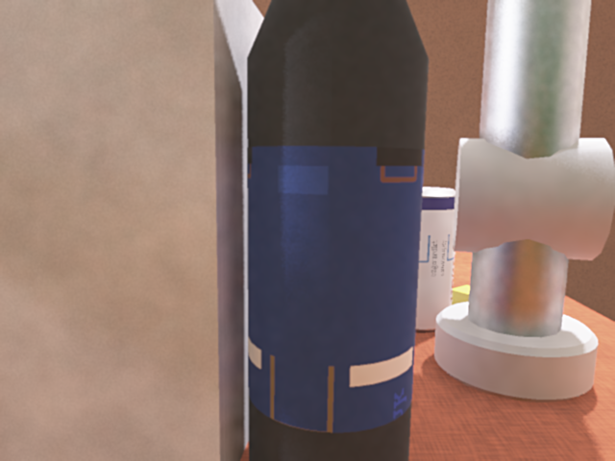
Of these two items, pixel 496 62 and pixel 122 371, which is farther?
pixel 496 62

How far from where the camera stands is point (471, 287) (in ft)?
1.072

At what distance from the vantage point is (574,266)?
107.42 inches

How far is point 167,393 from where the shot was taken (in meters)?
0.190

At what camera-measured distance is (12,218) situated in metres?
0.187

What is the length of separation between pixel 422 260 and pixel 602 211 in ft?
0.472

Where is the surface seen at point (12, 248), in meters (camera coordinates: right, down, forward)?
(-0.119, 0.007, 0.189)

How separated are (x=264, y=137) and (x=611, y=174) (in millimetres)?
212

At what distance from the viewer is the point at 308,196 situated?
0.559 feet

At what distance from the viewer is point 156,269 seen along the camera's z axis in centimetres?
18.3

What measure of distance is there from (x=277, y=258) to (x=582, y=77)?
23.7 cm

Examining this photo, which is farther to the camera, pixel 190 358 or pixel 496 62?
pixel 496 62

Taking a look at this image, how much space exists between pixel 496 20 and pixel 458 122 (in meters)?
2.501

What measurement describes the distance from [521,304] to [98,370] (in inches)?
9.69

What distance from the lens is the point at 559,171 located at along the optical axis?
0.909 feet

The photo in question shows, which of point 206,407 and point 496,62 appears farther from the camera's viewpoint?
point 496,62

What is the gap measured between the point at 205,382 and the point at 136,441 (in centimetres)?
4.1

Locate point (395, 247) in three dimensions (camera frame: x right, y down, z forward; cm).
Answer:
(3.4, 0.6, 17.9)

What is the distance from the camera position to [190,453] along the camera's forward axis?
0.634 feet

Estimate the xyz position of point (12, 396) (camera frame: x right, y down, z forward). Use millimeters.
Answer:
(-125, 70, 199)

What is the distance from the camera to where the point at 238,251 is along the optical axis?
212mm
